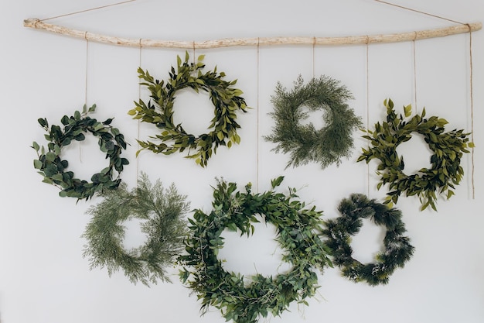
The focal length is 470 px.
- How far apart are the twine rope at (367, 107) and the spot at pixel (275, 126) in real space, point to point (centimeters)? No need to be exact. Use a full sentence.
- The distance of the twine rope at (367, 107) from the spot at pixel (275, 126) is about 38 centimetres.
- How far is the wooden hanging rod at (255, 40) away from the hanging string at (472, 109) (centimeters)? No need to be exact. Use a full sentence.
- The hanging string at (472, 109) lies at a distance from the wooden hanging rod at (255, 40) of about 92 centimetres.
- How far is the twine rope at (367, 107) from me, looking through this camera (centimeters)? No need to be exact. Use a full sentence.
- The range from the camera to the twine rope at (367, 107) is 192 centimetres.
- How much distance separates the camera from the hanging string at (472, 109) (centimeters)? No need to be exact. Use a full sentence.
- Judging by eye, the hanging string at (472, 109) is 191 centimetres from the camera.
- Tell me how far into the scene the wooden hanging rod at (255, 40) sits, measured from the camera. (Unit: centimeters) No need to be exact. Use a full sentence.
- From the lens, the wooden hanging rod at (255, 40) is about 190 centimetres away.
